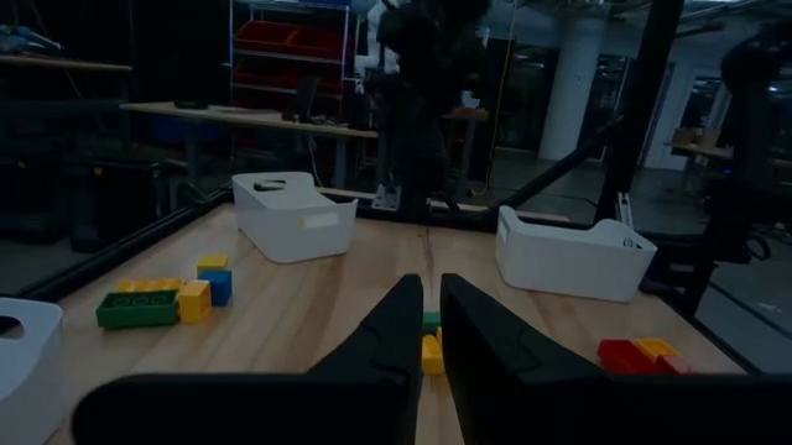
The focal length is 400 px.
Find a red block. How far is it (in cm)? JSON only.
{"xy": [672, 365], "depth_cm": 36.3}
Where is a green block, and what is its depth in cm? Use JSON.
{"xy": [130, 309], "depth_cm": 37.1}
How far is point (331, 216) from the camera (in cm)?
55.5
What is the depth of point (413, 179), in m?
0.743
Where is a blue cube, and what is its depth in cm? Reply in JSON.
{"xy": [218, 277], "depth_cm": 43.1}
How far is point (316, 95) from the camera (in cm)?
341.8
